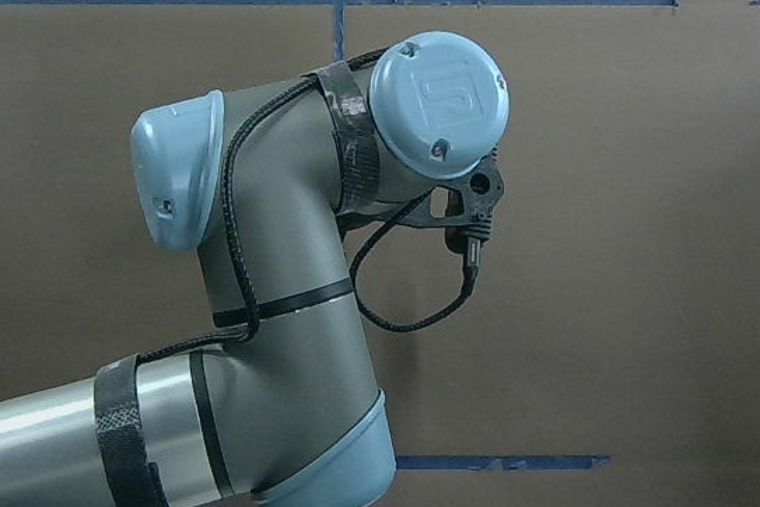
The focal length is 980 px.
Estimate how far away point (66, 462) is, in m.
0.463
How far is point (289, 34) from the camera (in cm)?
89.0
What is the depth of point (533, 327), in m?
0.794
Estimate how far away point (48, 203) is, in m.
0.828
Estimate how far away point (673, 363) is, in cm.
78.9
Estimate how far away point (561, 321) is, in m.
0.794
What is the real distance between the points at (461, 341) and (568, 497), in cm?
14.2
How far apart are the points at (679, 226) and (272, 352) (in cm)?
46.6
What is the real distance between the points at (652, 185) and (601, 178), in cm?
4.5
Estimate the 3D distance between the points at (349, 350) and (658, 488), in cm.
38.9
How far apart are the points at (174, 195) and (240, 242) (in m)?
0.041
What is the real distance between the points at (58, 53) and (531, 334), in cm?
47.8
